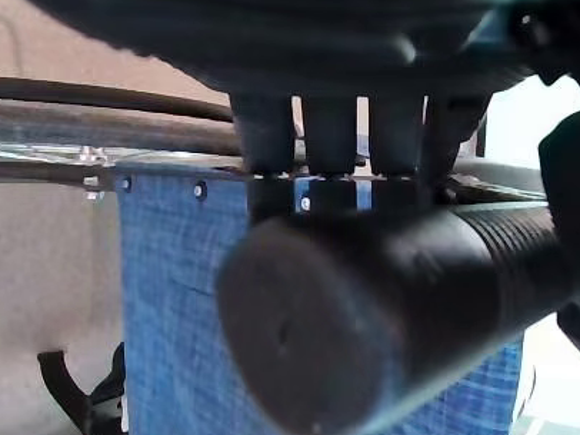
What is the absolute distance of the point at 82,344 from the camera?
2.769 feet

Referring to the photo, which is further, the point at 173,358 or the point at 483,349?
the point at 173,358

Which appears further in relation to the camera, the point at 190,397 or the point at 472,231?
the point at 190,397

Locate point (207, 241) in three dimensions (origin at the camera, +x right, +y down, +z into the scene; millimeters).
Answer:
(-57, 17, 328)

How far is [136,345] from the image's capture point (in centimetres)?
42.7

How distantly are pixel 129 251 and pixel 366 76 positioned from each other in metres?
0.390

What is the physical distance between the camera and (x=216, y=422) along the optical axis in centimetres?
33.2

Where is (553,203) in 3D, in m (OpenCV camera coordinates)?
(0.041, -0.002, 0.062)

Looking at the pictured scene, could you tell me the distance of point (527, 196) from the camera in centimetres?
11.2

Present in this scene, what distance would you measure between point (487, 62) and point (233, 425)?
0.311 metres

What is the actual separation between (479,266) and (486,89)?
3.3 centimetres

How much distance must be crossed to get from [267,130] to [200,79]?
1.75 inches

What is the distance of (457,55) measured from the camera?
0.201 ft

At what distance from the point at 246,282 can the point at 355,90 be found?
0.037m

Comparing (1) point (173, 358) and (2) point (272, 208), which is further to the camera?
(1) point (173, 358)

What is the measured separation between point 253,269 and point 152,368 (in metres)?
0.383

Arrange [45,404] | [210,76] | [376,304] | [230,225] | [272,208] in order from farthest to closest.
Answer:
1. [45,404]
2. [230,225]
3. [272,208]
4. [210,76]
5. [376,304]

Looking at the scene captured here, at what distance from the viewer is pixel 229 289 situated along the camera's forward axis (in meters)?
0.067

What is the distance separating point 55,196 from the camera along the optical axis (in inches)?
31.38

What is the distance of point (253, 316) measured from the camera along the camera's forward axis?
63 millimetres

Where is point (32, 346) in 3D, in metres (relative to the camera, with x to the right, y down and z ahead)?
(-0.410, 0.212, 0.789)

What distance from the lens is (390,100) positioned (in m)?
0.110

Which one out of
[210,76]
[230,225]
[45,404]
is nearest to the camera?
[210,76]
